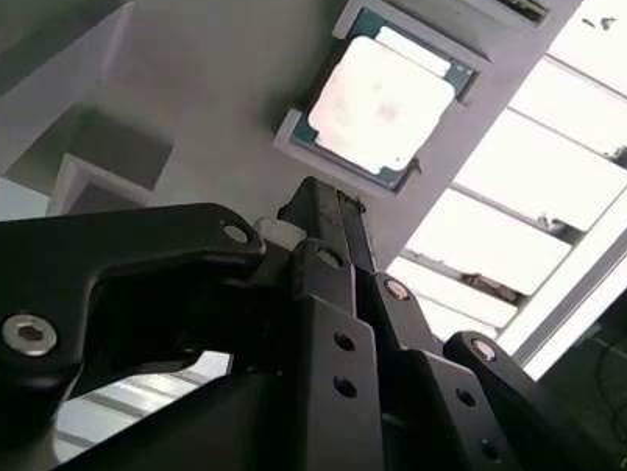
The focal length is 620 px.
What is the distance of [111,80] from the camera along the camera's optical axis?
23.5 cm

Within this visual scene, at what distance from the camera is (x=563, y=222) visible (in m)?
0.277

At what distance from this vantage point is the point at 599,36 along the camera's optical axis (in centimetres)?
23.6

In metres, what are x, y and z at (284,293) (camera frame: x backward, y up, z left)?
(-0.110, -0.010, 0.005)

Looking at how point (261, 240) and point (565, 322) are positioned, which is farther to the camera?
point (565, 322)

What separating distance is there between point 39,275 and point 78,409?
0.290 meters

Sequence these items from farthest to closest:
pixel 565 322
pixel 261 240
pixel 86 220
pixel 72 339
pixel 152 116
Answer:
pixel 565 322
pixel 152 116
pixel 261 240
pixel 86 220
pixel 72 339

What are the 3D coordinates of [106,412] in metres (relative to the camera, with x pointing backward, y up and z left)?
(-0.338, -0.099, 0.116)

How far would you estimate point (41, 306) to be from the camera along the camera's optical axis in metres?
0.074

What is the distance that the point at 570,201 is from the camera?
0.271m

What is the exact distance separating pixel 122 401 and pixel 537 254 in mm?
228

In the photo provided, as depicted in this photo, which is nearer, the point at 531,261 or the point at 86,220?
the point at 86,220

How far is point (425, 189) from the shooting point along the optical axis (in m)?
0.260

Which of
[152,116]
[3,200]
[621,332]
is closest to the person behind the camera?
[152,116]

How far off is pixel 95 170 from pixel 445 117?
0.132m

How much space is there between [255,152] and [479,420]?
17.8 centimetres

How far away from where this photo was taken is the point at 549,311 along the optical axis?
302 millimetres

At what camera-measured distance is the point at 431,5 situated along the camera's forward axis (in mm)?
222

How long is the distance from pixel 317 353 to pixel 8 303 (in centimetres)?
4.1

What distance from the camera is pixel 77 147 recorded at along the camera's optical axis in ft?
0.711

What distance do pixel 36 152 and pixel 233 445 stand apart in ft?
0.707

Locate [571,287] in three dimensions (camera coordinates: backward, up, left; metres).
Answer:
(-0.295, -0.025, -0.121)

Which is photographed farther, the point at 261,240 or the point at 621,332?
the point at 621,332
